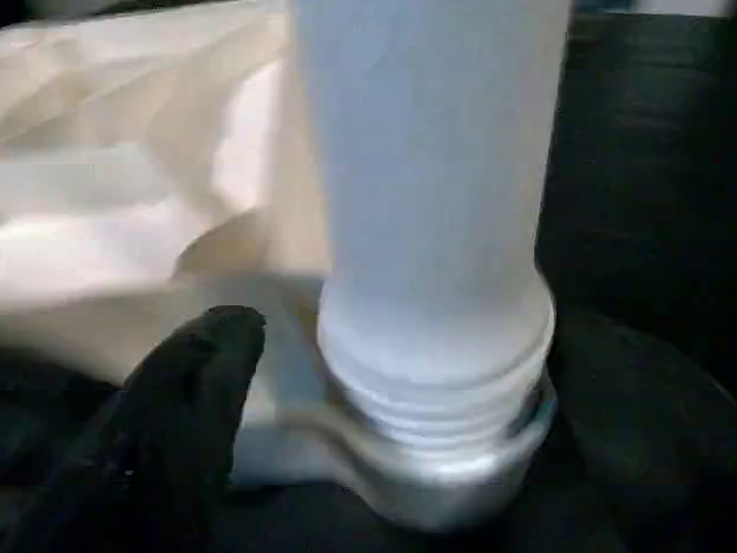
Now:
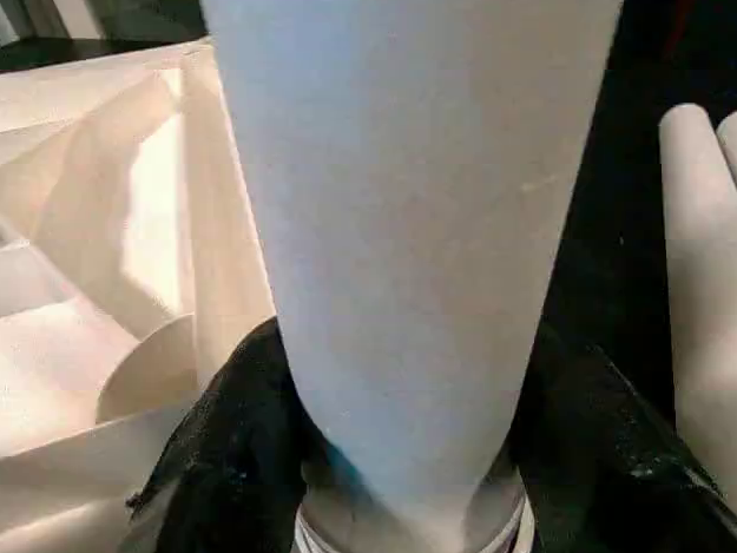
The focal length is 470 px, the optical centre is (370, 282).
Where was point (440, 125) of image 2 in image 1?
out of view
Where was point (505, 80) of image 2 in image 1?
out of view
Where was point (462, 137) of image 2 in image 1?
out of view
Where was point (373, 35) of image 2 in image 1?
out of view
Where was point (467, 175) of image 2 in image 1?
out of view
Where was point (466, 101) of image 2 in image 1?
out of view
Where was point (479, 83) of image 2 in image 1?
out of view
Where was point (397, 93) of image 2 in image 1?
out of view
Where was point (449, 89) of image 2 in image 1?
out of view
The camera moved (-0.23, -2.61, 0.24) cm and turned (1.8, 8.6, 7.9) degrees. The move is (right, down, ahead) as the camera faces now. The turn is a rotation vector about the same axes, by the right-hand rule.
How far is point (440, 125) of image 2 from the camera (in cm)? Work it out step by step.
In image 1: out of view, so can't triangulate
Depth ≈ 4.5 cm
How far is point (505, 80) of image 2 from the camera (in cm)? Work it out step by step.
In image 1: out of view, so can't triangulate
Depth ≈ 4.2 cm
